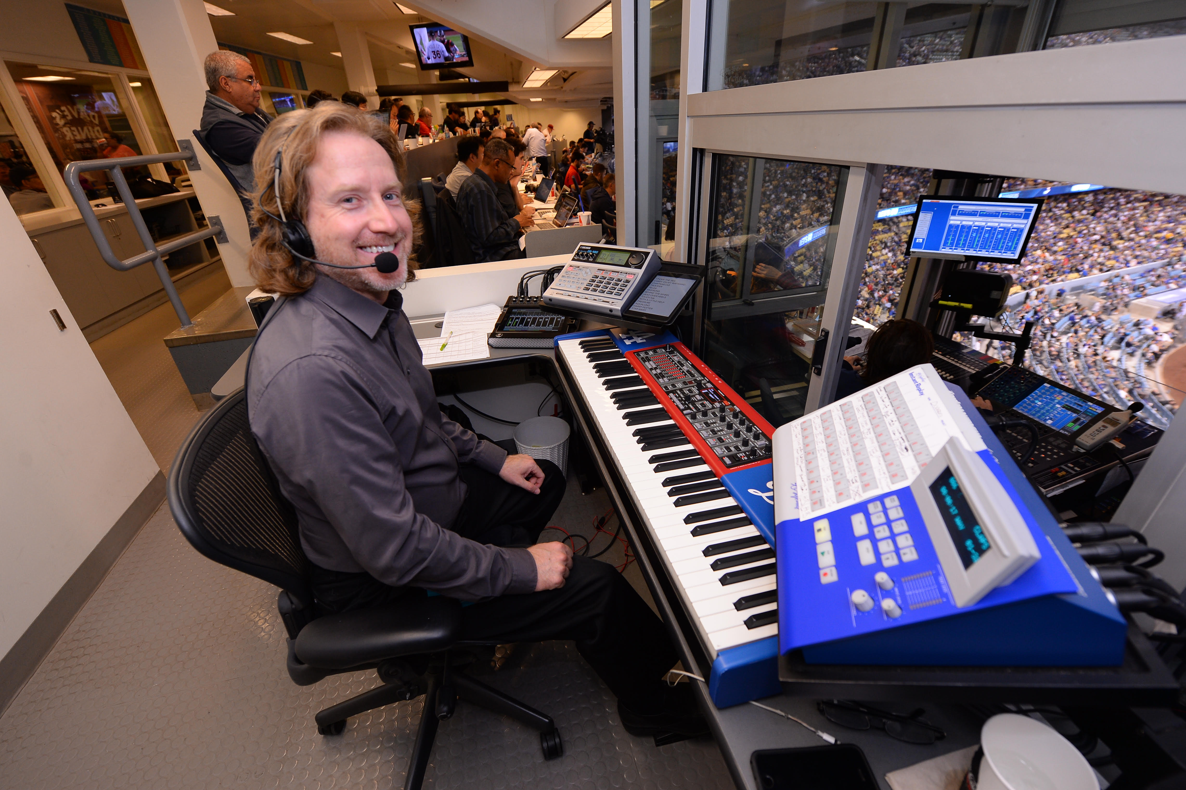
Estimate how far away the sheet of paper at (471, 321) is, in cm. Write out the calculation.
Edges: (443, 320), (498, 317)
Physical size ≈ 26.3 cm
Size in pixels = sqrt((498 - 443)^2 + (320 - 317)^2) = 55 px
Focal length ≈ 500 px
Distance = focal length * physical size / size in pixels = 500 * 26.3 / 55 = 239.1 cm
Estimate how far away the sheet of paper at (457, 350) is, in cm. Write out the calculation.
Edges: (421, 350), (487, 342)
Physical size ≈ 27.8 cm
Size in pixels = sqrt((487 - 421)^2 + (350 - 342)^2) = 66 px
Distance = focal length * physical size / size in pixels = 500 * 27.8 / 66 = 210.6 cm
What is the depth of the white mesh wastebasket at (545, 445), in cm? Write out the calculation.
Edges: (562, 419), (562, 475)
Physical size ≈ 26.3 cm
Size in pixels = 475 - 419 = 56 px
Distance = focal length * physical size / size in pixels = 500 * 26.3 / 56 = 234.8 cm
